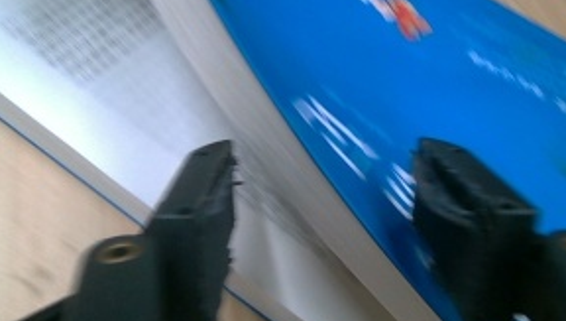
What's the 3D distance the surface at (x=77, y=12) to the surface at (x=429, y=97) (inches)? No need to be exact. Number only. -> 5
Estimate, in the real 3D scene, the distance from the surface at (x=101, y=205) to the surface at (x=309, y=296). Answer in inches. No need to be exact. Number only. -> 3
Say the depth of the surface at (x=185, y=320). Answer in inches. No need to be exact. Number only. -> 3
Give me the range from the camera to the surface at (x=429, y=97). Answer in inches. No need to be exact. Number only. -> 6
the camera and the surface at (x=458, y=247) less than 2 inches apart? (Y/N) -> N.
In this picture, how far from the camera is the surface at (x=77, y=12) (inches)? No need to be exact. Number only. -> 6
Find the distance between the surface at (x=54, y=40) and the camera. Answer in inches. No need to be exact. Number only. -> 6
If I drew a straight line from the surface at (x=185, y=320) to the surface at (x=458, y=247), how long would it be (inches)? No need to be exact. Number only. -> 2
